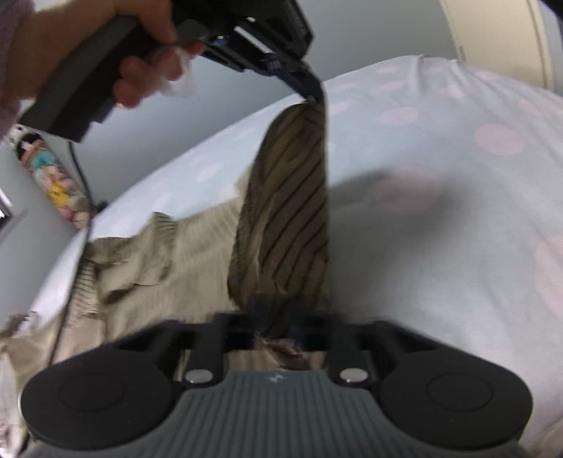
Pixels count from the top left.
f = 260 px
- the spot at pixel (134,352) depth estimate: 2.3 inches
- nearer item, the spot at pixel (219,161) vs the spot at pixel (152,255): the spot at pixel (152,255)
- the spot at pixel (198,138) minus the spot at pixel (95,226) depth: 19.7 inches
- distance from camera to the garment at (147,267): 12.6 inches
